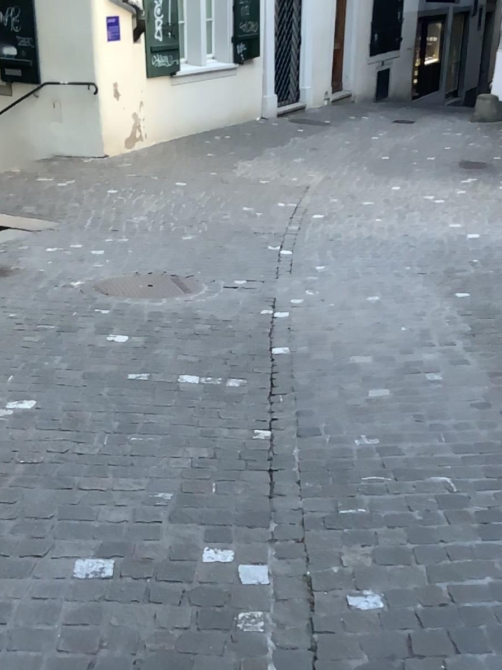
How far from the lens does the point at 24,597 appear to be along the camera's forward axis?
2.30m

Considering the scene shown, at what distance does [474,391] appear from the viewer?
3.89 m

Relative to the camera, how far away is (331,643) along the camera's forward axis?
7.03 ft

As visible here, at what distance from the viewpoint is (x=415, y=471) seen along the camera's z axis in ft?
10.2

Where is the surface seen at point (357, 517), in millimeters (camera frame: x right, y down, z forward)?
(332, 574, 2791)

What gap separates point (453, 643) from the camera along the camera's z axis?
2.12 meters

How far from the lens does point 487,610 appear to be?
7.39ft

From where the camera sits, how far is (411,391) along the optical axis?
12.9 ft

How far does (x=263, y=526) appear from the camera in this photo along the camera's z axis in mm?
2739

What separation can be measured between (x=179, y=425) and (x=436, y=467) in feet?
3.35

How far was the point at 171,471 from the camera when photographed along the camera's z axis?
123 inches

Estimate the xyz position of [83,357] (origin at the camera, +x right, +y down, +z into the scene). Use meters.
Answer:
(-0.80, 0.11, 4.32)

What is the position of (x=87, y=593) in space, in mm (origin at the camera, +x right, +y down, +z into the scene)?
(-422, 669, 2333)
